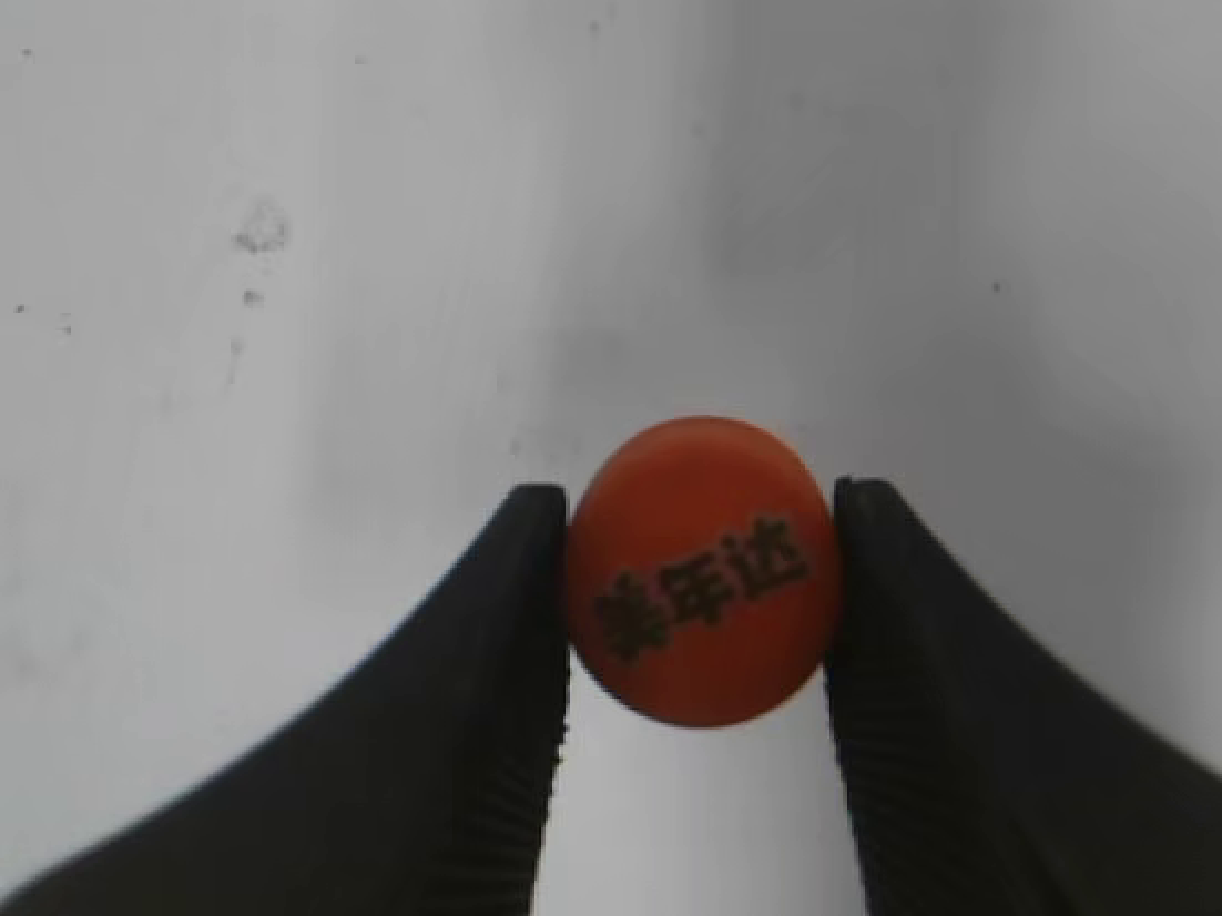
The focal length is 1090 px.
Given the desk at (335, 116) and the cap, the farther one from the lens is the desk.
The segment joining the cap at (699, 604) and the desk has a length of 3.8 inches.
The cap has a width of 1.1 inches.
